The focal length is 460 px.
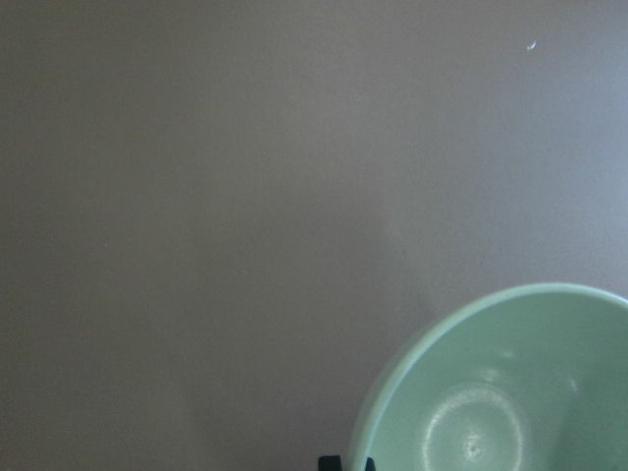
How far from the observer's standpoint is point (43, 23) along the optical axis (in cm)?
21.4

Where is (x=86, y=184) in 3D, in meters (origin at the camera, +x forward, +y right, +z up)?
(0.208, -0.104, 0.024)

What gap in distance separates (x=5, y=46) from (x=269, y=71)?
12.2 cm

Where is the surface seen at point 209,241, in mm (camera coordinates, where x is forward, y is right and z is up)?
(216, -50, -2)

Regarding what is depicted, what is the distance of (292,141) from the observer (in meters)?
0.235

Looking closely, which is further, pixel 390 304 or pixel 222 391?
pixel 390 304

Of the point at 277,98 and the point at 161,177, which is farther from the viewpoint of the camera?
the point at 277,98

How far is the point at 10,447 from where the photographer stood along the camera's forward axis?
0.184 meters

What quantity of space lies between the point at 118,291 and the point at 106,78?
0.102m

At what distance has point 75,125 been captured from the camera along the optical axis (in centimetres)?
21.2

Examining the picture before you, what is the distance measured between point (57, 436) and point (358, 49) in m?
0.236

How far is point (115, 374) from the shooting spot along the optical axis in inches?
7.80

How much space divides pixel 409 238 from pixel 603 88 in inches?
6.66

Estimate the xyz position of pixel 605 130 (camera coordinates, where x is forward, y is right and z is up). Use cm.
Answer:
(28.1, 18.0, 6.6)

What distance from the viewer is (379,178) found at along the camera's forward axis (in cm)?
24.2

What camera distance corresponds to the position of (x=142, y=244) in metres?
0.209

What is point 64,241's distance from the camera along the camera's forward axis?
0.663ft

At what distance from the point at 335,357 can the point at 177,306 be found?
0.078 m

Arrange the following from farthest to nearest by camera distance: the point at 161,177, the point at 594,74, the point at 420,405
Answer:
the point at 594,74 > the point at 161,177 > the point at 420,405

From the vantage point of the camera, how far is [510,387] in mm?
198

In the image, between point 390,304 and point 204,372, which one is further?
point 390,304

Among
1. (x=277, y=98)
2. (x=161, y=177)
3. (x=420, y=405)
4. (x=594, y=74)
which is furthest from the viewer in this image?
(x=594, y=74)
